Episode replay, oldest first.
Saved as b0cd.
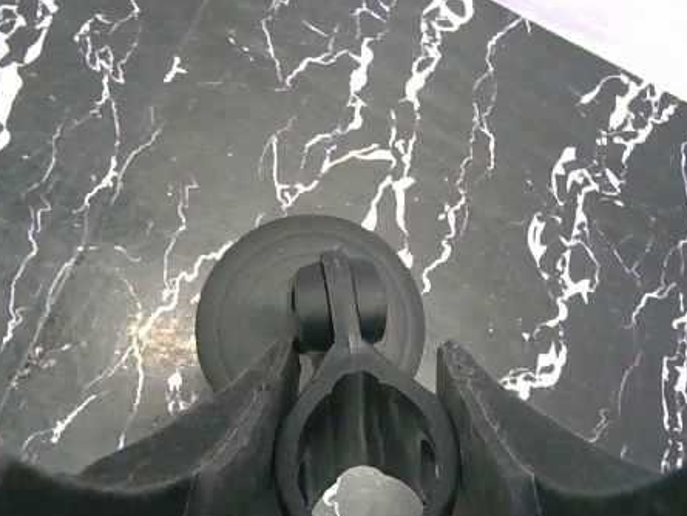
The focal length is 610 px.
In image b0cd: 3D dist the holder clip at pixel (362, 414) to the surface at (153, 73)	25.9 cm.
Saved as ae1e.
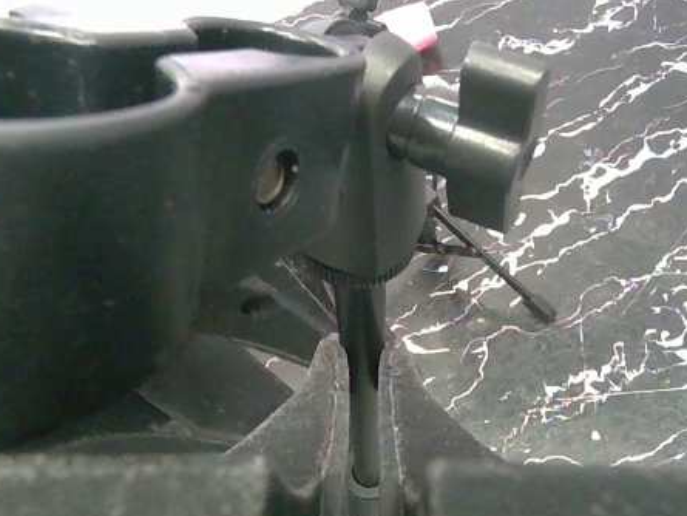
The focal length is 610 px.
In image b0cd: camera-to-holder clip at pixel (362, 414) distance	13.2 cm.
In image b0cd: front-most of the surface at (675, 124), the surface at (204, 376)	The surface at (204, 376).
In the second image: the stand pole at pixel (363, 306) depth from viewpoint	12.8 cm.
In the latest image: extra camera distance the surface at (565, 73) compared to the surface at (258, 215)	41.9 cm.
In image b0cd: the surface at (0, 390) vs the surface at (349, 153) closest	The surface at (0, 390).
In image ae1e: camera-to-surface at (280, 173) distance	9.3 cm.
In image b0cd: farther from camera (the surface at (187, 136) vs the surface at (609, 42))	The surface at (609, 42).
